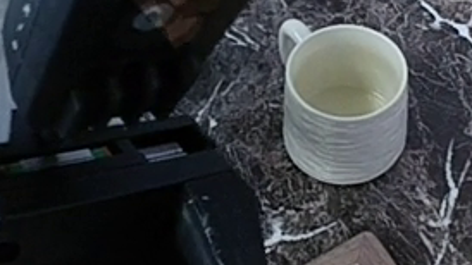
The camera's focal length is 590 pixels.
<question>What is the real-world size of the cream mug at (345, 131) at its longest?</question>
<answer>~4.9 inches</answer>
